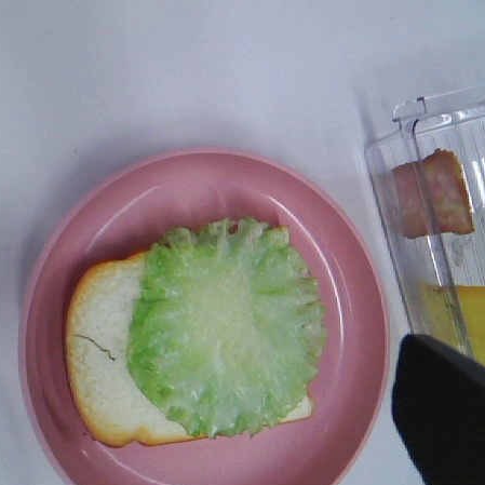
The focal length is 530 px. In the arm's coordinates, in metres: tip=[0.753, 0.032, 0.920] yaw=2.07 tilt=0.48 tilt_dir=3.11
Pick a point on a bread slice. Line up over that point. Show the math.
Bread slice: pixel (116, 411)
Spot straight below the gripper: (93, 310)
Gap right in the picture ≈ 0.012 m
Gap up in the picture ≈ -0.051 m
Picture right, in the arm's axes = (cos(yaw), sin(yaw)) = (cos(2.07), sin(2.07)) = (-0.479, 0.878)
Picture up, in the arm's axes = (-sin(yaw), cos(yaw)) = (-0.878, -0.479)
Move = gap right × picture right + gap up × picture up = 0.012 × (-0.479, 0.878) + (-0.051) × (-0.878, -0.479) = (0.039, 0.035) m
Goal = tip + move = (0.753, 0.032) + (0.039, 0.035) = (0.792, 0.067) m
Distance to move = √(0.039² + 0.035²) = 0.052 m
Lined up to begin with (within 0.02 m)? 0.052 ≥ 0.02, so no
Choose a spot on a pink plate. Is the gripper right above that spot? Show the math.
Pink plate: pixel (274, 474)
Spot straight below the gripper: (93, 310)
Gap right in the picture ≈ 0.108 m
Gap up in the picture ≈ -0.096 m
Picture right, in the arm's axes = (cos(yaw), sin(yaw)) = (cos(2.07), sin(2.07)) = (-0.479, 0.878)
Picture up, in the arm's axes = (-sin(yaw), cos(yaw)) = (-0.878, -0.479)
Move = gap right × picture right + gap up × picture up = 0.108 × (-0.479, 0.878) + (-0.096) × (-0.878, -0.479) = (0.033, 0.141) m
Goal = tip + move = (0.753, 0.032) + (0.033, 0.141) = (0.786, 0.173) m
Distance to move = √(0.033² + 0.141²) = 0.145 m
Lined up (within 0.02 m)? 0.145 ≥ 0.02, so no
